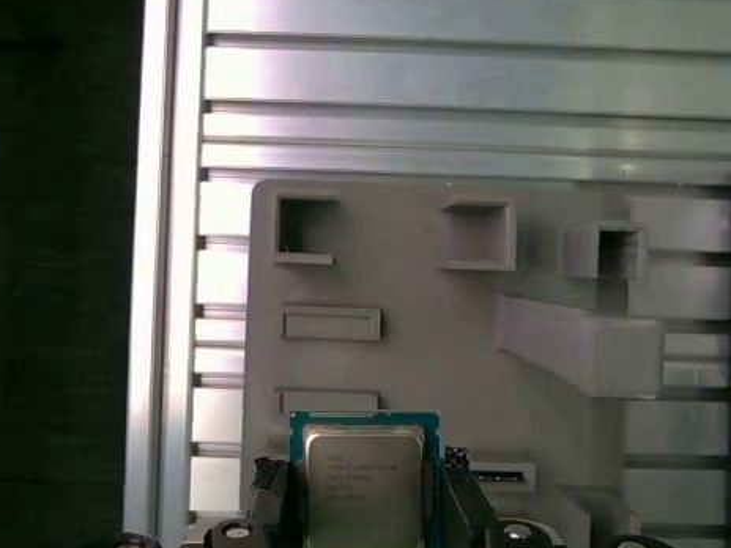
depth at the cpu @ column 363, row 490: 15.4 centimeters
farther item, the grey fixture tray @ column 454, row 329 vs the point at column 123, row 257: the point at column 123, row 257
deeper of the point at column 112, row 151 and the point at column 539, row 281: the point at column 112, row 151
the table @ column 454, row 13 camera range: 36.4 centimeters
